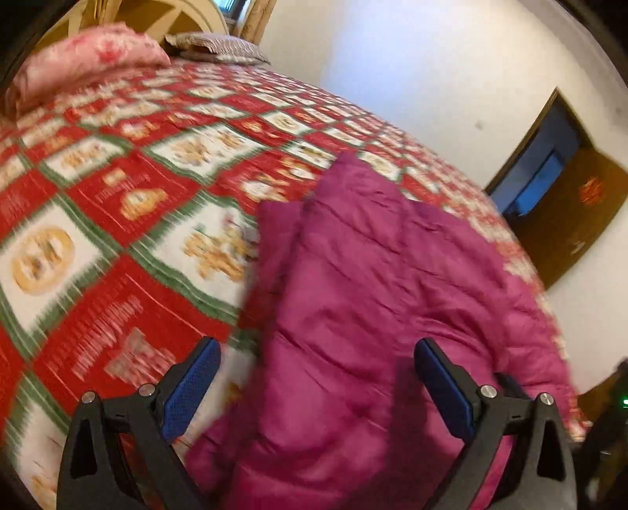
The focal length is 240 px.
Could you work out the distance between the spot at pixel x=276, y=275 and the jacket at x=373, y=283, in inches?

around 2.0 in

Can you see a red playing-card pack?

no

